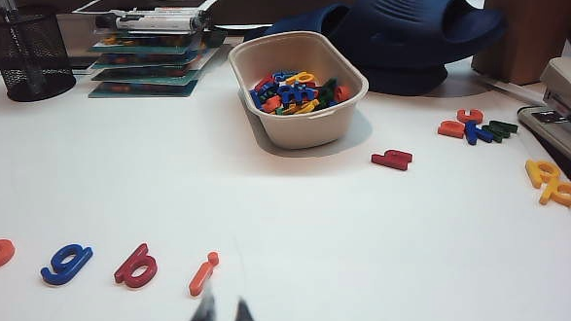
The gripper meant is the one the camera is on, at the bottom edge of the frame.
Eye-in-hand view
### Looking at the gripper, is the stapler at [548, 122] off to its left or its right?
Right.

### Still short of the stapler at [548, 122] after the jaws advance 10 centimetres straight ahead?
Yes.

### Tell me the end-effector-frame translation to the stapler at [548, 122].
26.7 centimetres to the right; 12.3 centimetres down; 30.5 centimetres forward.

